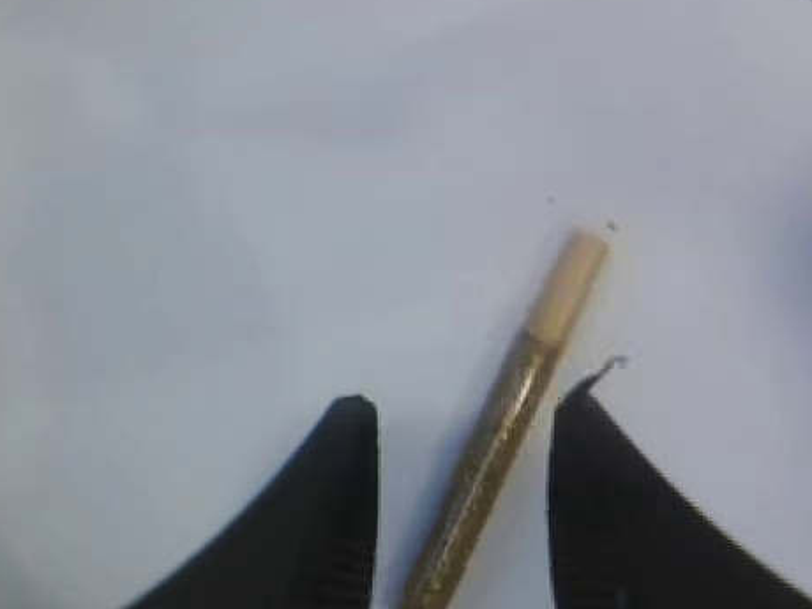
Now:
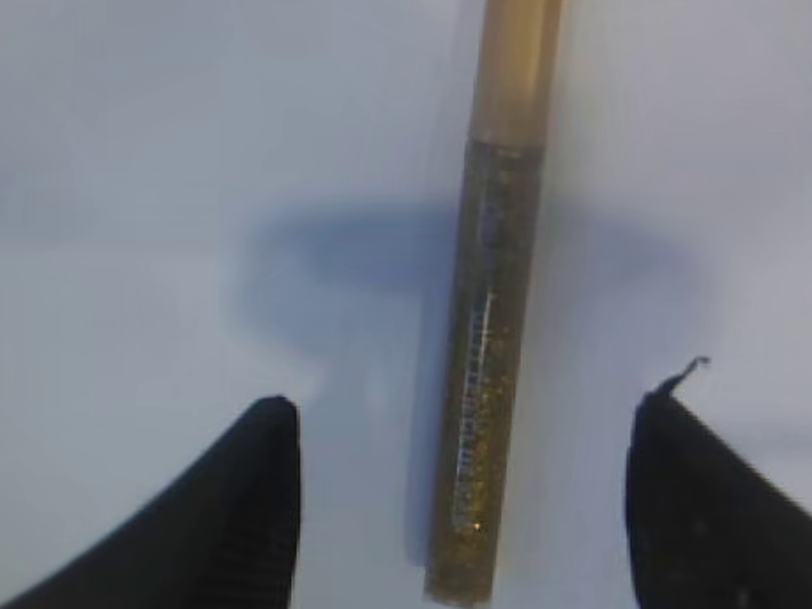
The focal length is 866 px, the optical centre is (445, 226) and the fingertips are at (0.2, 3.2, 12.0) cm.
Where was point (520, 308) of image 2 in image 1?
[516, 445]
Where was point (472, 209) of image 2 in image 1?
[509, 371]
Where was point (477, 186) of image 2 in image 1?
[516, 359]
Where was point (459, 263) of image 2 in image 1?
[488, 402]
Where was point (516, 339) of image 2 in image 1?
[507, 465]
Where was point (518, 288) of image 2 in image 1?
[520, 431]
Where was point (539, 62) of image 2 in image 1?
[576, 299]
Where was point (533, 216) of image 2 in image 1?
[544, 388]
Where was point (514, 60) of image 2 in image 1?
[563, 293]
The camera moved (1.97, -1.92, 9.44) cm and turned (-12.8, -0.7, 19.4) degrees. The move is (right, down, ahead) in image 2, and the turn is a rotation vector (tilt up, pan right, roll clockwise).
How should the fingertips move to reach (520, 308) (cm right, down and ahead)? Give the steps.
Match in image 1: (516, 445)
Lens distortion: small
With the camera's turn undone = (516, 445) rotated by (12.8, 0.7, -19.4) degrees = (559, 214)
Shift in y = 214 - 308 = -94 px
Pixels from centre = 214 - 226 = -12 px
Depth = (focal length * move down - pixels from centre * move ahead) / shift = (866 * (-1.92) - (-12) * 9.44) / (-94) = (-1662.72 - (-113.28)) / (-94) = -1549.44 / (-94) = 16.5 cm
Right of the camera = (x - centre x) * depth / focal length = (520 - 445) * 16.5 / 866 = 1.4 cm
Down from the camera = (y - centre y) * depth / focal length = (308 - 226) * 16.5 / 866 = 1.6 cm
From the fingertips = (right, down, depth) - fingertips = (1.4, 1.6, 16.5) - (0.2, 3.2, 12.0) = (1.2, -1.6, 4.5) cm
Between the fingers? no
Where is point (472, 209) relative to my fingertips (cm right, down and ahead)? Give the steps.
Match in image 1: (509, 371)
Lens distortion: small
With the camera's turn undone = (509, 371) rotated by (12.8, 0.7, -19.4) degrees = (531, 149)
Shift in y = 149 - 209 = -60 px
Pixels from centre = 149 - 226 = -77 px
Depth = (focal length * move down - pixels from centre * move ahead) / shift = (866 * (-1.92) - (-77) * 9.44) / (-60) = (-1662.72 - (-726.88)) / (-60) = -935.84 / (-60) = 15.6 cm
Right of the camera = (x - centre x) * depth / focal length = (472 - 445) * 15.6 / 866 = 0.5 cm
Down from the camera = (y - centre y) * depth / focal length = (209 - 226) * 15.6 / 866 = -0.3 cm
From the fingertips = (right, down, depth) - fingertips = (0.5, -0.3, 15.6) - (0.2, 3.2, 12.0) = (0.3, -3.5, 3.6) cm
Between the fingers? no
